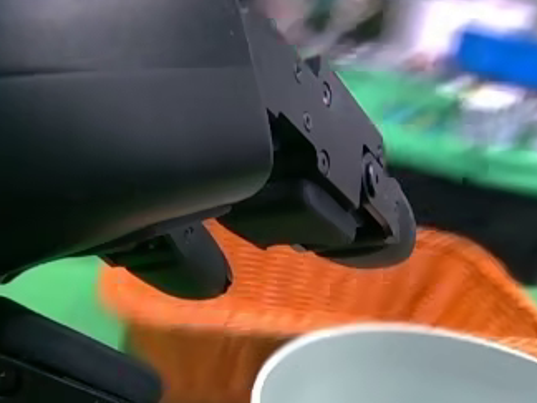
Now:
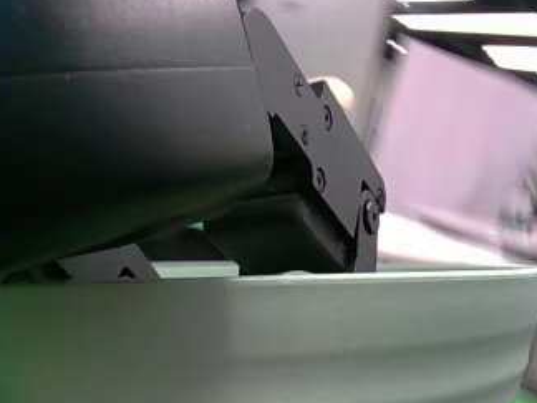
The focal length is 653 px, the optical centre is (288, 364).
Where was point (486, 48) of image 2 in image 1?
out of view
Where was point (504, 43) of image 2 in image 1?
out of view
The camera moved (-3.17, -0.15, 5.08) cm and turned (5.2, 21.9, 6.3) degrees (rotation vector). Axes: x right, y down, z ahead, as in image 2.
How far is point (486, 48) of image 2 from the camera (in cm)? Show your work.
In image 1: out of view, so can't triangulate
Estimated depth ≈ 455.8 cm
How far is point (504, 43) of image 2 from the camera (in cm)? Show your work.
In image 1: out of view, so can't triangulate
Estimated depth ≈ 452.6 cm
